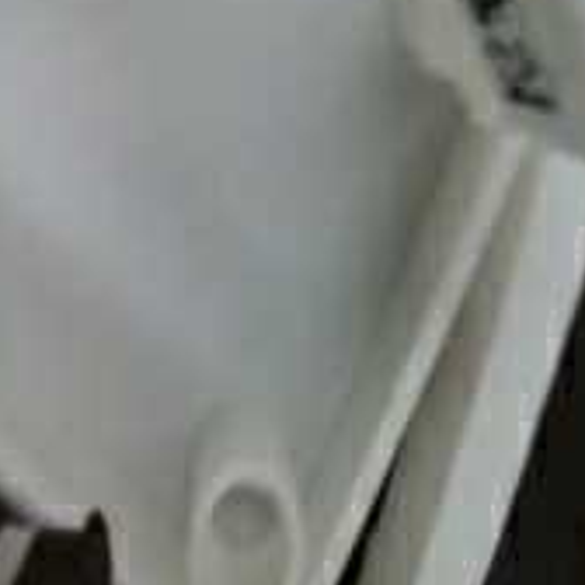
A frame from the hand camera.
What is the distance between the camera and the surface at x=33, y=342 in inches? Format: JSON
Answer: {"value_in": 6.6}
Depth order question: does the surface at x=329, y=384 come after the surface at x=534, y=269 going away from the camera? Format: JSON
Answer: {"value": true}
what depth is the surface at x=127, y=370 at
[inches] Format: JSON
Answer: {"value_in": 6.8}
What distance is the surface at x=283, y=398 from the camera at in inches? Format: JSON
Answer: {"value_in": 7.1}
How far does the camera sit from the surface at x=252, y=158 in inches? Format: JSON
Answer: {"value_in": 6.6}
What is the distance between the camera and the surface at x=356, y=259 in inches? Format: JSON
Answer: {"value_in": 6.9}
